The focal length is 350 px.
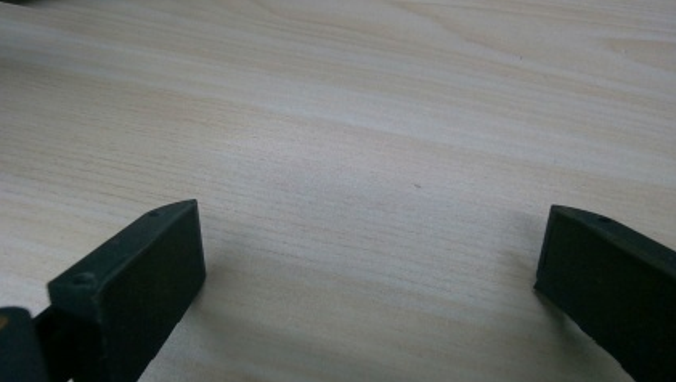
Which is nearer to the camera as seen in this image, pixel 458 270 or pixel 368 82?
pixel 458 270

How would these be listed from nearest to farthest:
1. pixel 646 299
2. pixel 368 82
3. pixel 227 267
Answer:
pixel 646 299
pixel 227 267
pixel 368 82

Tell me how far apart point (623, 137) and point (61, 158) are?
227 mm

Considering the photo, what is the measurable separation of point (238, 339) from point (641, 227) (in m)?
0.143

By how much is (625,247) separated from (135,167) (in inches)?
5.96

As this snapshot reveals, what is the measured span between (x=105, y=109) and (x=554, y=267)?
173 millimetres

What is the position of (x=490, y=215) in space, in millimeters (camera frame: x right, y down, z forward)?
(55, 9, 125)

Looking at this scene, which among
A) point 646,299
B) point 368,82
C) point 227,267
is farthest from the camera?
point 368,82

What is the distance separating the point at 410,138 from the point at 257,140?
0.202 ft

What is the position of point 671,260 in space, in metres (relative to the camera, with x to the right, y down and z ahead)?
(0.061, 0.013, 0.063)

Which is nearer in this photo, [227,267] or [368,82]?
[227,267]

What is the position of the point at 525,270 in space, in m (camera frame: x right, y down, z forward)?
(0.063, 0.027, 0.116)

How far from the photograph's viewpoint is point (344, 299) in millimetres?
111

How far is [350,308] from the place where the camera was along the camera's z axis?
4.31 inches

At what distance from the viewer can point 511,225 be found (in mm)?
124

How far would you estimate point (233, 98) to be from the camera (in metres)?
0.151

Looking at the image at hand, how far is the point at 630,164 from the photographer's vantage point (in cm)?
13.7

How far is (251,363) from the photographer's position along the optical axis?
0.102 m

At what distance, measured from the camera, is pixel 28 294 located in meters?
0.110

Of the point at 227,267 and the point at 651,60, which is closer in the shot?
the point at 227,267

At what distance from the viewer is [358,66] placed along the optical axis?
160 mm

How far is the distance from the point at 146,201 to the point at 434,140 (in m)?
0.112

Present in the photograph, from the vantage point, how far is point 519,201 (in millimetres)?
128
